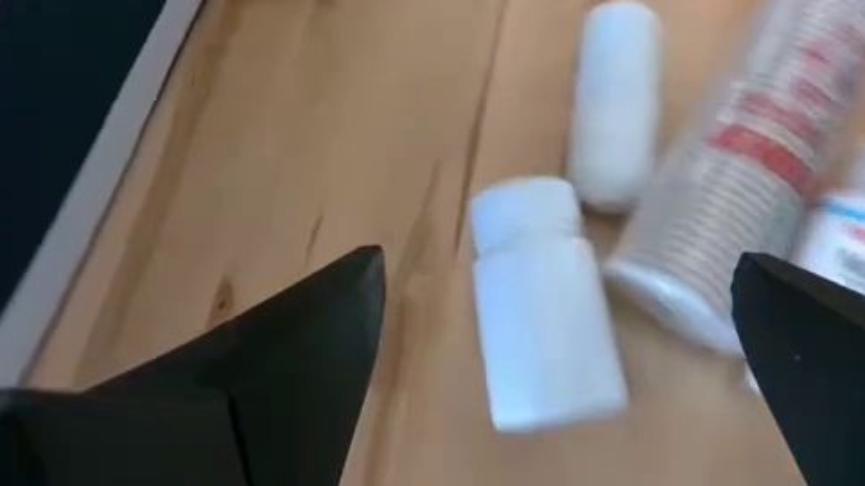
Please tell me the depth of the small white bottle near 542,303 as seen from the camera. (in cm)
18.0

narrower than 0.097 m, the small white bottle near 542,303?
Yes.

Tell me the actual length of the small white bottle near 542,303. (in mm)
80

